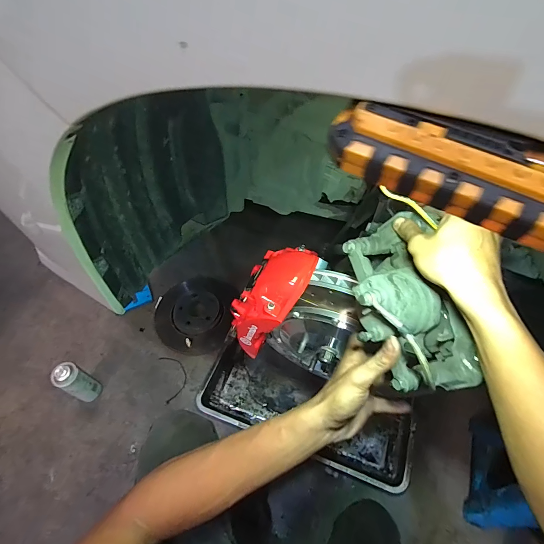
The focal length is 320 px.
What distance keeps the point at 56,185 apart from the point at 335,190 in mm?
593

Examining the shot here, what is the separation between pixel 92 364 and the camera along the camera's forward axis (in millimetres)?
1016

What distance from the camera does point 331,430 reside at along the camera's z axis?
1.161ft

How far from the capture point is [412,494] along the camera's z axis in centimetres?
83.2

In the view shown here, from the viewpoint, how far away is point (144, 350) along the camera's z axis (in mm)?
1048

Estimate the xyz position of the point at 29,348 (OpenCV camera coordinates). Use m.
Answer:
(-0.813, 0.255, 1.072)

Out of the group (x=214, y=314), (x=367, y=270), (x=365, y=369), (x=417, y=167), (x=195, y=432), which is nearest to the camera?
(x=417, y=167)

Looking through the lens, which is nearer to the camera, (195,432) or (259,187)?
(195,432)

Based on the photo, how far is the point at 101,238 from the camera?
537 mm

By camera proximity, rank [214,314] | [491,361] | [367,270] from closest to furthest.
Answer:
[491,361] → [367,270] → [214,314]

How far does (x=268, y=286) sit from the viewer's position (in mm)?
503

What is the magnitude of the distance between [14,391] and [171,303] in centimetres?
52.9

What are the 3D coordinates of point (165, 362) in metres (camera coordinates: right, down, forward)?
(-0.339, 0.287, 1.016)

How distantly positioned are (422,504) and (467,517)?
0.337 ft

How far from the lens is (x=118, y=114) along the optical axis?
0.45 m

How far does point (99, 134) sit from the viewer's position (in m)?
0.43

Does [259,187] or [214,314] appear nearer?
[259,187]

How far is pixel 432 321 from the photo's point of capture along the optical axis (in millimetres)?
364

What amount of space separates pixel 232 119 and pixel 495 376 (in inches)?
23.21

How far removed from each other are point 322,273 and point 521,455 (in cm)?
30.1

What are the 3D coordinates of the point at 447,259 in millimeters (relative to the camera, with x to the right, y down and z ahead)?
(174, -12, 317)

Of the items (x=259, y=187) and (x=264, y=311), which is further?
(x=259, y=187)

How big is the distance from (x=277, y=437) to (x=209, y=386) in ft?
2.15
